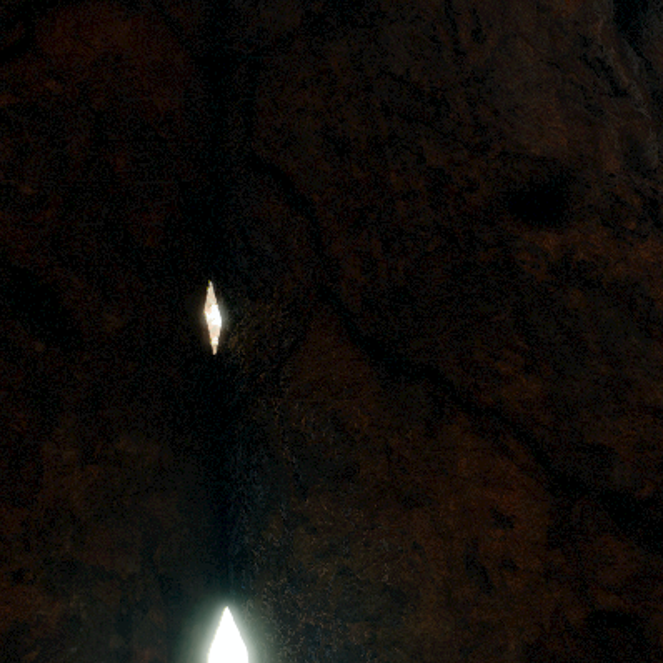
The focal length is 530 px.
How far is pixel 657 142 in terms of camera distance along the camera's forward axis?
2236 mm

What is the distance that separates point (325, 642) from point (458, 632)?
0.33 meters

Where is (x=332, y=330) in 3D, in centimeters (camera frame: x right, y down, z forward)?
(0, -1, 166)

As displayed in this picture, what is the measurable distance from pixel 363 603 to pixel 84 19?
71.4 inches

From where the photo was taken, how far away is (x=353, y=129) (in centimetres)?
177

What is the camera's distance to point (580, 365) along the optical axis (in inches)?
63.9

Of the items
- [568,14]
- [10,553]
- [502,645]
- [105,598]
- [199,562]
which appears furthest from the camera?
[568,14]

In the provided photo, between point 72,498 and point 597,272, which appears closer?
point 72,498

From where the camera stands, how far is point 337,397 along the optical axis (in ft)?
5.17

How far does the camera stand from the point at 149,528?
1304 mm

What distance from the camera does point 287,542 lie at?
4.85ft

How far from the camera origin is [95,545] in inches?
46.8

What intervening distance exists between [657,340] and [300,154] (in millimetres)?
1299

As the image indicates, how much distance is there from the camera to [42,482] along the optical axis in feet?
3.82

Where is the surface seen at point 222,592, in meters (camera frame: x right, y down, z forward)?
(-0.31, 0.73, 1.51)

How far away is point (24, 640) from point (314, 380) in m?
0.92

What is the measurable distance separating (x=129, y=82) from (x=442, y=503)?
151 cm

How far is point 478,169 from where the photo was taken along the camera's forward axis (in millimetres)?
1799

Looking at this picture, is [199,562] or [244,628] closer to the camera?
[199,562]

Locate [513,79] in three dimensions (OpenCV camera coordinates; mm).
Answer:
(657, -916, 1924)

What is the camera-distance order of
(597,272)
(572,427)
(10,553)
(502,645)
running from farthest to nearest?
(597,272) > (572,427) > (502,645) > (10,553)

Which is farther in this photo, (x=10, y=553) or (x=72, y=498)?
(x=72, y=498)

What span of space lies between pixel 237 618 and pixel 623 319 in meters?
1.52
